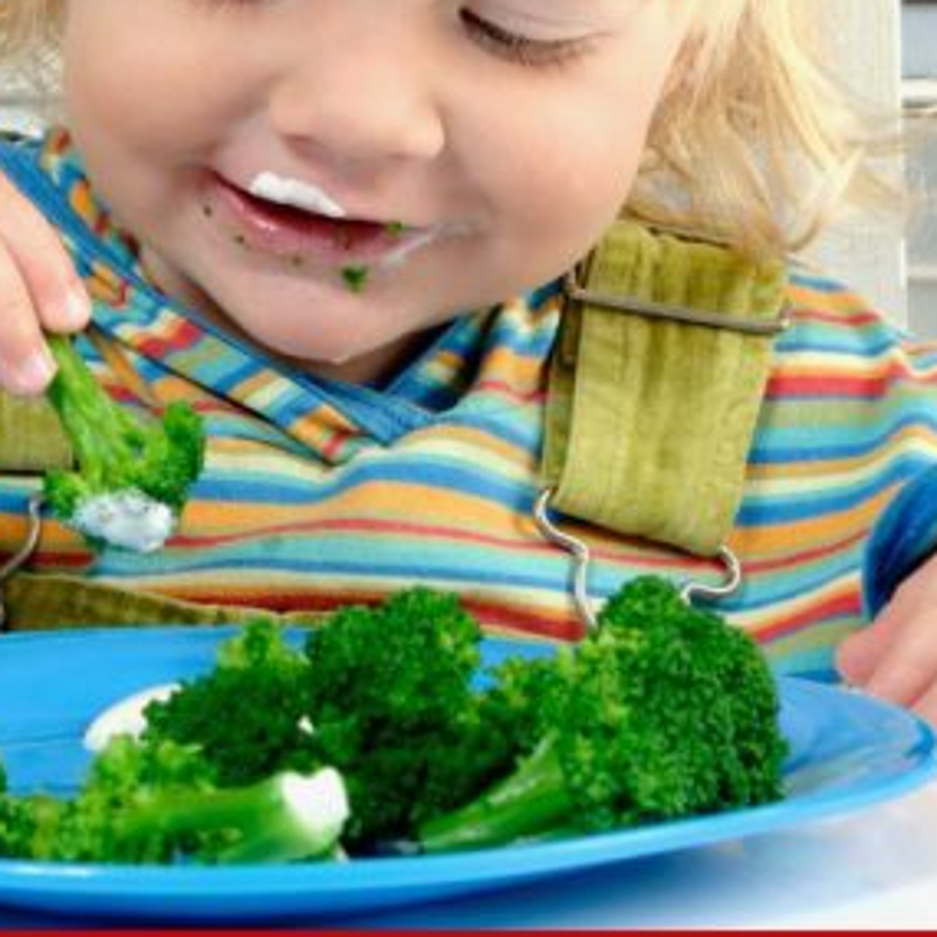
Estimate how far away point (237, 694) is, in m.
0.677
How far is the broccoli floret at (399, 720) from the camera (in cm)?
67.8
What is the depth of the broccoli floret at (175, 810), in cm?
64.5
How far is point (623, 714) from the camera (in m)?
0.675
